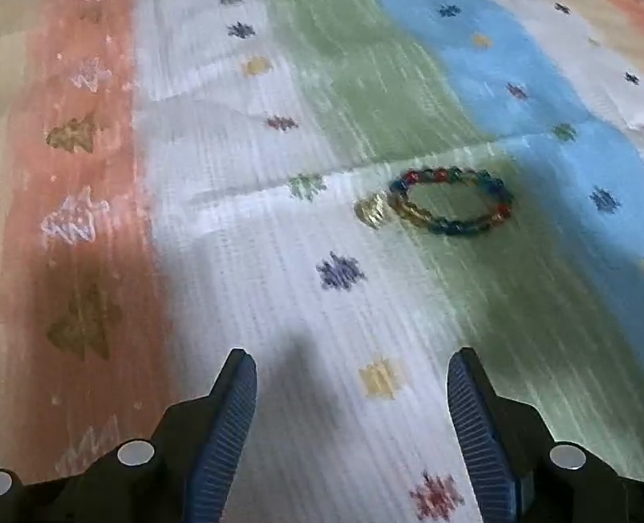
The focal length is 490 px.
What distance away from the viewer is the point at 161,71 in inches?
12.84

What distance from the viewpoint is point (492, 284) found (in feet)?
0.825

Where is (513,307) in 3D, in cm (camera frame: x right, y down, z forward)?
(10.0, 2.5, 24.5)

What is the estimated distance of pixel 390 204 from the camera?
0.901 feet

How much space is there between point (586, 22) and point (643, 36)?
0.292ft

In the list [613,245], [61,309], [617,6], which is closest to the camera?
[61,309]

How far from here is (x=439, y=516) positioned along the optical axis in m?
0.185

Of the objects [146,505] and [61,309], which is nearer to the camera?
[146,505]

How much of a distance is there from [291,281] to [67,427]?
0.427 ft

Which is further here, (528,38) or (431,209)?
(528,38)

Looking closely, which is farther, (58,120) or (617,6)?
(617,6)

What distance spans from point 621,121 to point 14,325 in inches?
17.58

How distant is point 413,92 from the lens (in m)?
0.331

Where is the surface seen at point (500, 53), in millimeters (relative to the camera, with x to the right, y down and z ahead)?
(150, -176, 372)

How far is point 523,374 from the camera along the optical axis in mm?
223

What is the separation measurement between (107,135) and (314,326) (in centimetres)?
18.3

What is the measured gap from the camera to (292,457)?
0.642 ft

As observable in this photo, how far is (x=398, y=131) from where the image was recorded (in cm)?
30.9

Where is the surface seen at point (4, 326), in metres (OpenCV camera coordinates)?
(-0.165, 0.035, 0.216)

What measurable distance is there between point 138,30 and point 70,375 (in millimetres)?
286

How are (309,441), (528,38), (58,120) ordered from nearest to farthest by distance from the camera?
(309,441) < (58,120) < (528,38)

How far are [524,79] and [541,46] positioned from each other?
0.220ft

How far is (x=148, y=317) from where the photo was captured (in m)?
0.227
